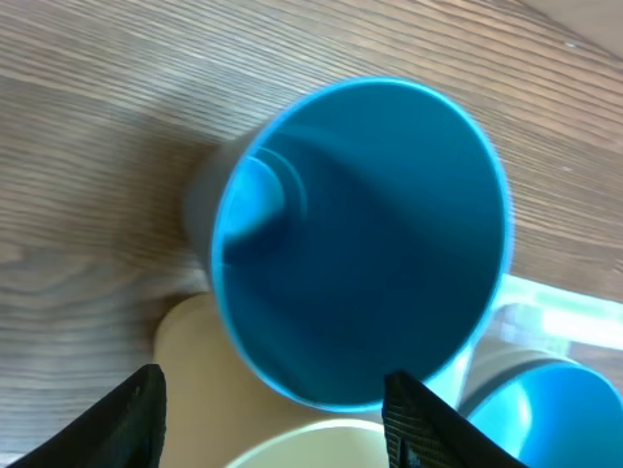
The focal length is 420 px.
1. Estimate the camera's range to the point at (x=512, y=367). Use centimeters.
Maybe 25 centimeters.
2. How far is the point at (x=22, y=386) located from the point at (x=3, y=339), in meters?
Approximately 0.03 meters.
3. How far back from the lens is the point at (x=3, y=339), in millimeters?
223 millimeters or so.
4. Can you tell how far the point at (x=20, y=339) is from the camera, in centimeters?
23 centimeters.
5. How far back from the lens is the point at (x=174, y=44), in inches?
That's 9 inches.
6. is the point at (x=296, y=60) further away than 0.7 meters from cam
no
